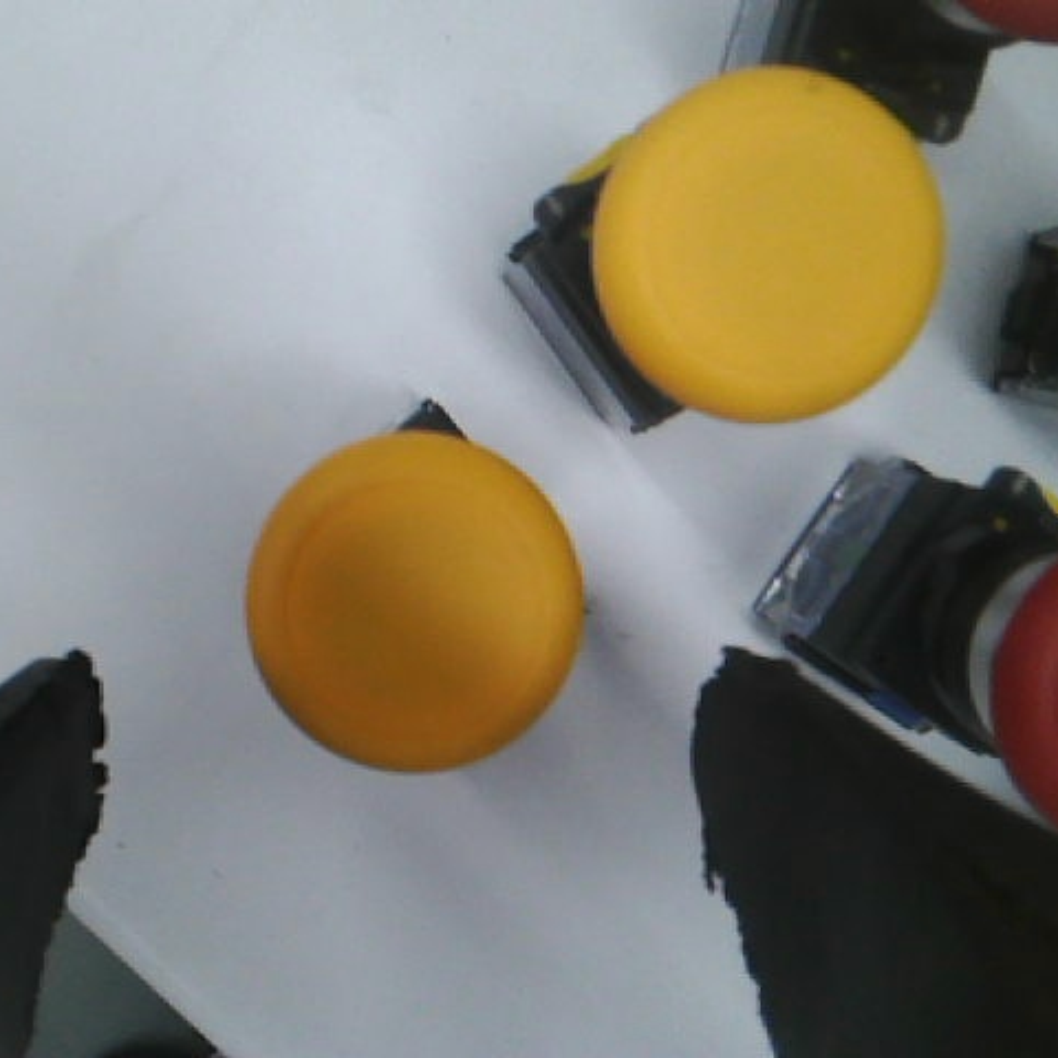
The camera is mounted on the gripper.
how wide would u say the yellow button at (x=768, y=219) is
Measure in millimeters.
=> 38 mm
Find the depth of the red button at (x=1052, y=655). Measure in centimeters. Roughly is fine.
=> 12 cm
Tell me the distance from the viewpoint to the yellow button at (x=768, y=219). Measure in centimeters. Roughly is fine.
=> 12 cm
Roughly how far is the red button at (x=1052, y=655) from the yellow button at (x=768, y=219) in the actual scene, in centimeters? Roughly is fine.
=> 6 cm
